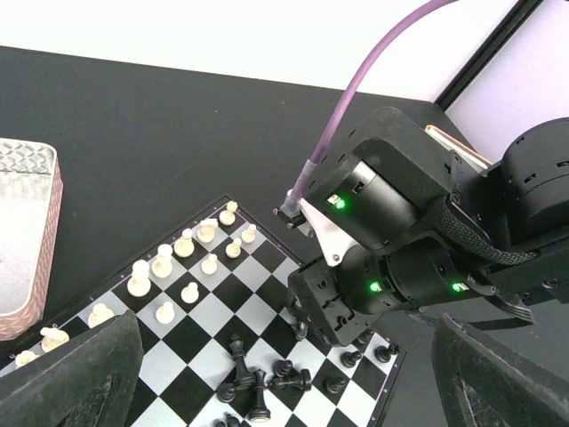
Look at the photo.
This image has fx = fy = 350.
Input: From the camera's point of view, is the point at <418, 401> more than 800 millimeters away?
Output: no
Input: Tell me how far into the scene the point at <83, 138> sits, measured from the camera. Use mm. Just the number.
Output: 413
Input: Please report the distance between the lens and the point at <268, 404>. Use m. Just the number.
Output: 0.299
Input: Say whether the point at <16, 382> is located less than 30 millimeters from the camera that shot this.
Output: no
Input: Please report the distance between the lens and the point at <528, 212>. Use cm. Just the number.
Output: 15.5
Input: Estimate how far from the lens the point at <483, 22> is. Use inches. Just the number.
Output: 28.9
